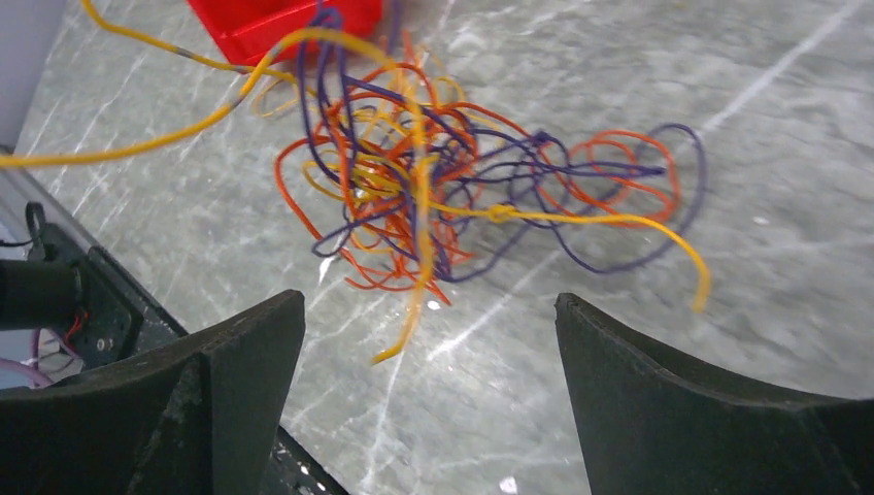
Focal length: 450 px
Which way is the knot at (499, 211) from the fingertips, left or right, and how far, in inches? Right: 1.4 in.
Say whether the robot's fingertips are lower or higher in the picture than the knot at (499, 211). Lower.
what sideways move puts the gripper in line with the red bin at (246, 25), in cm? Left: 13.9 cm.
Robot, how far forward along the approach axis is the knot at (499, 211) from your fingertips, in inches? 3.7 in.
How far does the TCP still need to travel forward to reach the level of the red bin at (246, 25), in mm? 247 mm.
